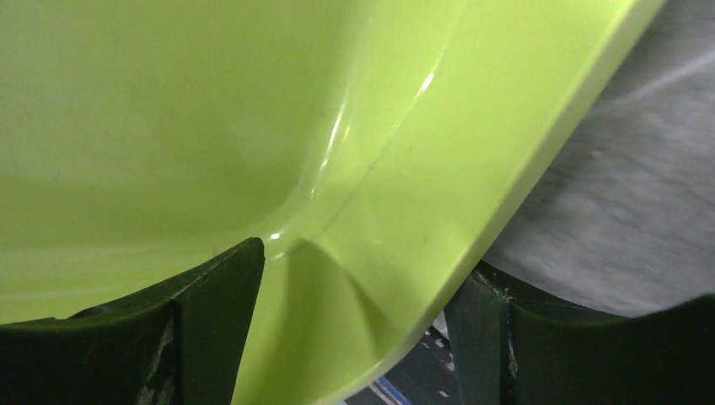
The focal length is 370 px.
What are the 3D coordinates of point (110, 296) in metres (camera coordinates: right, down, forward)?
(-0.109, 0.041, 0.155)

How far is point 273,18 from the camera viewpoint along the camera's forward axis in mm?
127

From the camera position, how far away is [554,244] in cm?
12.4

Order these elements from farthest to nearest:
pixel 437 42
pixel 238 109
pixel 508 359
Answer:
pixel 238 109
pixel 437 42
pixel 508 359

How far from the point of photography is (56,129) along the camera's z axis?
0.129 metres

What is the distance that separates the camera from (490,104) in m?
0.096

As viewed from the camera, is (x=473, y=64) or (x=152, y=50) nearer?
(x=473, y=64)

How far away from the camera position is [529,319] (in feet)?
0.221

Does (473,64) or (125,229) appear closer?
(473,64)

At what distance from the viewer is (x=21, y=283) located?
5.80 inches

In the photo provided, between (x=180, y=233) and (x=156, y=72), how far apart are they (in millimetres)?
69

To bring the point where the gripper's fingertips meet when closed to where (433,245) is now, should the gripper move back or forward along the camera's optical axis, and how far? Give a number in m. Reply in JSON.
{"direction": "back", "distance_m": 0.040}

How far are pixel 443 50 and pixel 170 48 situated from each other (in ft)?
0.301

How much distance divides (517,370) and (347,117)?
0.110 metres

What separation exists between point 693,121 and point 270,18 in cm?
12.8

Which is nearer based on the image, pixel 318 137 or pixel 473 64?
pixel 473 64

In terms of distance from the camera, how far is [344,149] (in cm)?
15.4

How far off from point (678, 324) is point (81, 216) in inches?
7.11

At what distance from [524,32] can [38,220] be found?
0.179 m

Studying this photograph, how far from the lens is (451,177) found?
0.105 m

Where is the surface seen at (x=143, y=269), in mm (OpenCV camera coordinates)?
(-97, 30, 160)

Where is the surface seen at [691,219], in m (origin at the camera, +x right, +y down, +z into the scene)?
(0.089, 0.005, 0.098)

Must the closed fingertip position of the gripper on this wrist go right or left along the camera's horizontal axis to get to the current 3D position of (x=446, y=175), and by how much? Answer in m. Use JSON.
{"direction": "right", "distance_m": 0.030}

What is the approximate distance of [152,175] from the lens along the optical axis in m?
0.146

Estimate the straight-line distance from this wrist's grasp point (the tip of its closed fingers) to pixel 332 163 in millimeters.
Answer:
37

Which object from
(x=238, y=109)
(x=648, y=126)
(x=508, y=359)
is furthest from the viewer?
(x=238, y=109)

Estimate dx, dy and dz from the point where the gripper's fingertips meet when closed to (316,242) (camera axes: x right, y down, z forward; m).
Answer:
(-0.015, -0.001, 0.010)
